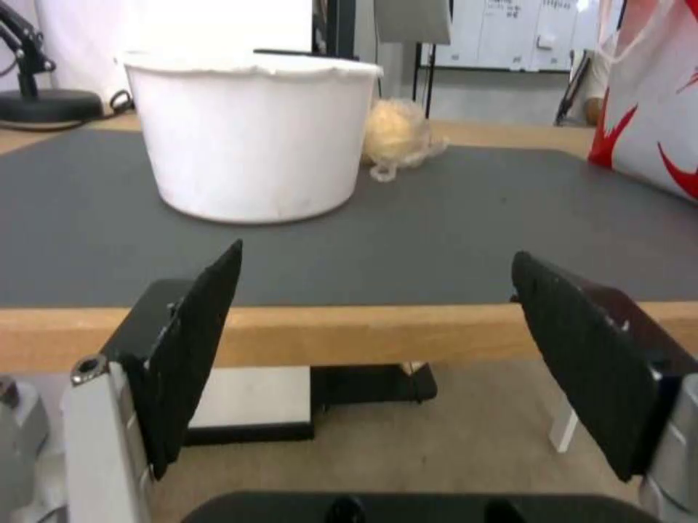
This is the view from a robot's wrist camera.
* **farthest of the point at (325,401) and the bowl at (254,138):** point at (325,401)
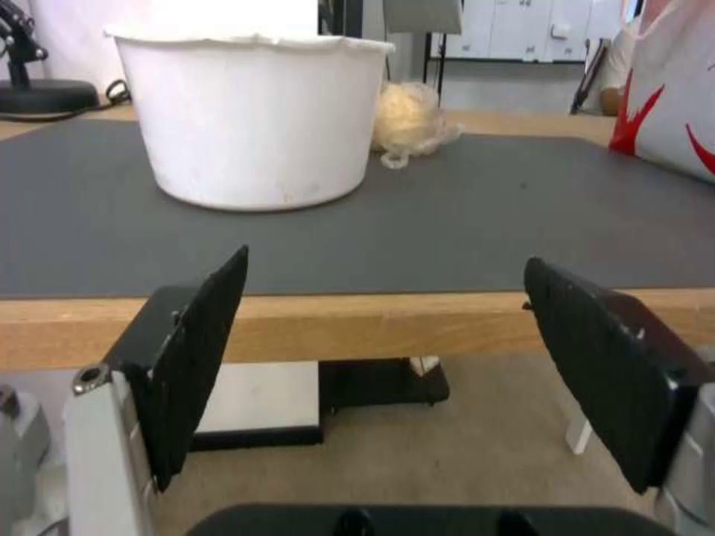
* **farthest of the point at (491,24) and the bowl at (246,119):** point at (491,24)
